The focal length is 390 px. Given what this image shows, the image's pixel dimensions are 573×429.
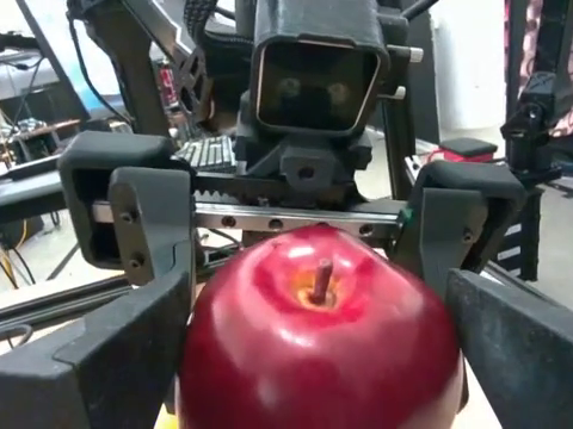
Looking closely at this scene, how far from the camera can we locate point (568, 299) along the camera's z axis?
5.296 ft

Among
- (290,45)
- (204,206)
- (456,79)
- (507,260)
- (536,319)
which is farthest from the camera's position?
(456,79)

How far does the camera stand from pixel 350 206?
17.5cm

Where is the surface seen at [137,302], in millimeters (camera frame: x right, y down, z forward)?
(-32, 19, 83)

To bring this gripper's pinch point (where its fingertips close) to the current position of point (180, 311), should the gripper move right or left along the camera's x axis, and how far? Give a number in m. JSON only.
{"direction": "left", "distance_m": 0.036}

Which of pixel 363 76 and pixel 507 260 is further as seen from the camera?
pixel 507 260

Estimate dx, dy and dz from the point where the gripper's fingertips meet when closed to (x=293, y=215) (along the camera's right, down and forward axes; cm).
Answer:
(-0.7, -2.0, 5.6)

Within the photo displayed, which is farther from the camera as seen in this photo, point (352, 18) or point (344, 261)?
point (352, 18)

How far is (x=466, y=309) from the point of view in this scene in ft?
0.314

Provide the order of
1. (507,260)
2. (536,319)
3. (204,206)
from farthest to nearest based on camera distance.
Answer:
1. (507,260)
2. (204,206)
3. (536,319)

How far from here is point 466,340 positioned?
0.096m

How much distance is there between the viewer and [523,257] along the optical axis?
671 mm

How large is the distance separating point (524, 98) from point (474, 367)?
2.222ft

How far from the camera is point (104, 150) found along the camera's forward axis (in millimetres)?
142

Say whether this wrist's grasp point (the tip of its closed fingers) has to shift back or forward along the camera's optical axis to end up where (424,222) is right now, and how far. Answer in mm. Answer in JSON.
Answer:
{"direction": "forward", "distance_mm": 38}

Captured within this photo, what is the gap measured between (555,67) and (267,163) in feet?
2.176

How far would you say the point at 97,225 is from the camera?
160mm

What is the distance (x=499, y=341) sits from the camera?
84mm

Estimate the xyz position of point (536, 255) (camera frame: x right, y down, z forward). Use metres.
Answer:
(0.438, 0.072, 0.673)

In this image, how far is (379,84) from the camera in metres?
0.149

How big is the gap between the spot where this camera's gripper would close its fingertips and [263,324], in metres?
0.030

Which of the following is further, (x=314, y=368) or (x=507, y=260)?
(x=507, y=260)

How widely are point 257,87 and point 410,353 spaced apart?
4.33 inches

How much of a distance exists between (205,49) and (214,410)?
20.7 centimetres

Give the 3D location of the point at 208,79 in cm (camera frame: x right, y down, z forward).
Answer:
(-4.9, -8.5, 24.1)

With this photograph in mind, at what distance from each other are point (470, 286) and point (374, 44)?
0.294 feet

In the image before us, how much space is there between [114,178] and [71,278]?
2.134 feet
